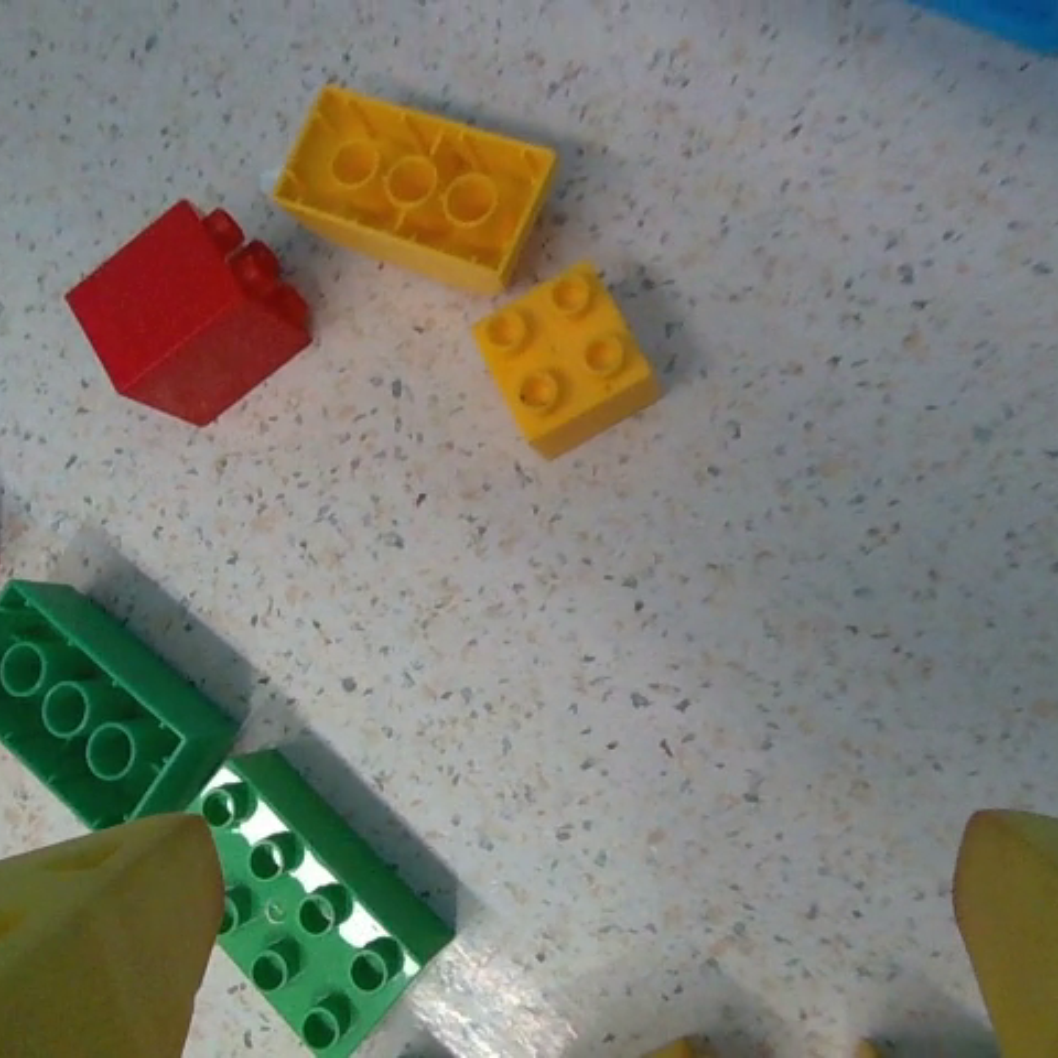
Q: With x increasing rightward in the image, would sorting the list [the red cube located at x=188, y=318, the yellow square brick located at x=565, y=362] by ascending x leave it unchanged?
A: Yes.
Q: If the image were rotated by four quarter turns, would the red cube located at x=188, y=318 sit on the right or left?
A: Left.
